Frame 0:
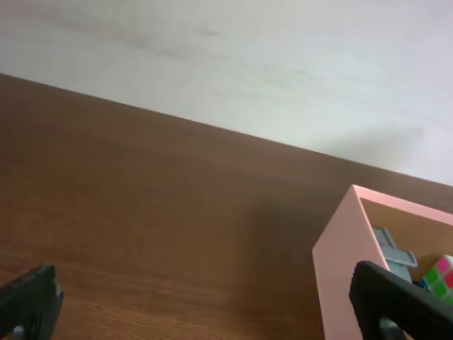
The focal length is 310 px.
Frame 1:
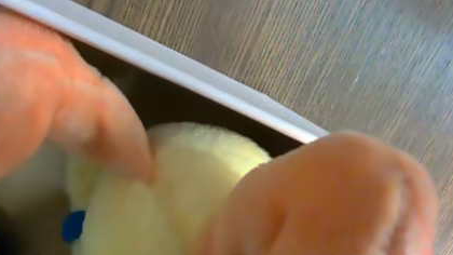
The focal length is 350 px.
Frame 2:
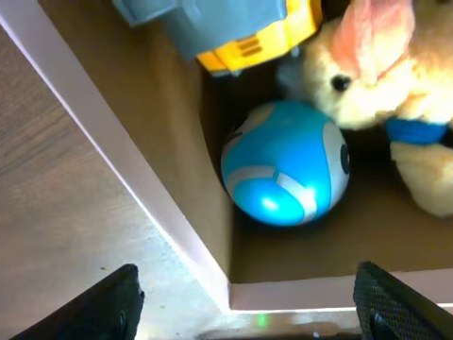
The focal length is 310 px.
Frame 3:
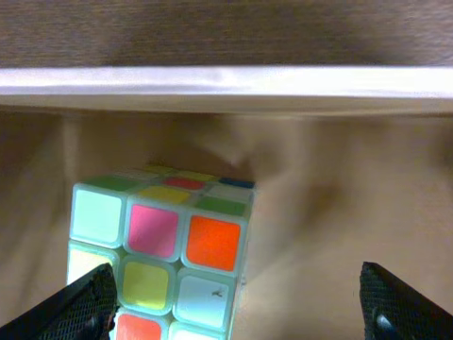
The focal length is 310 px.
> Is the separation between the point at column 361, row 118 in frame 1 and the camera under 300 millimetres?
Yes
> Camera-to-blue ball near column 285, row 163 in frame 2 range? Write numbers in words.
One hundred twenty millimetres
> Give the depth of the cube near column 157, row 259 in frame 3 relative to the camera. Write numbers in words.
One hundred millimetres
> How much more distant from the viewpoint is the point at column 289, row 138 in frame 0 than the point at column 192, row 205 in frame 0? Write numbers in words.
Two hundred forty-one millimetres
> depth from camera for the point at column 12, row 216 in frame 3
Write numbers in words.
One hundred seventy-two millimetres
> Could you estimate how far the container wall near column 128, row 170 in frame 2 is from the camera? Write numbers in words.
One hundred one millimetres
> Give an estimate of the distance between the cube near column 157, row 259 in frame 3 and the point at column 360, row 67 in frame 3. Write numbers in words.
One hundred thirteen millimetres
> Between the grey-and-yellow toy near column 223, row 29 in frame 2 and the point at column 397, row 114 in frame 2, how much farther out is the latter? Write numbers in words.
Twenty-seven millimetres
